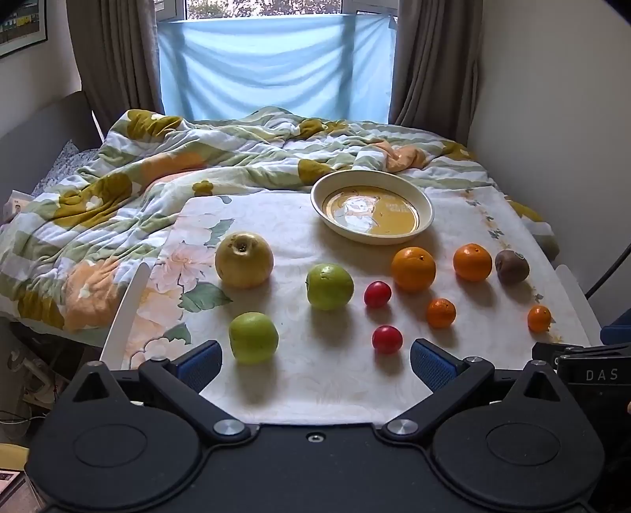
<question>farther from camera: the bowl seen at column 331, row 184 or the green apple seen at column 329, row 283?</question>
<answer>the bowl</answer>
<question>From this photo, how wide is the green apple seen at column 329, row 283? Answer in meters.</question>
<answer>0.051 m</answer>
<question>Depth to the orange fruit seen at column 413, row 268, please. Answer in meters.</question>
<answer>0.332 m</answer>
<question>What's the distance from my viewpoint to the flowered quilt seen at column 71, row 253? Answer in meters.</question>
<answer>0.632 m</answer>
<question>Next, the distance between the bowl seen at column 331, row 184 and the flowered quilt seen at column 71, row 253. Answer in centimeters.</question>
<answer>75.6 cm</answer>
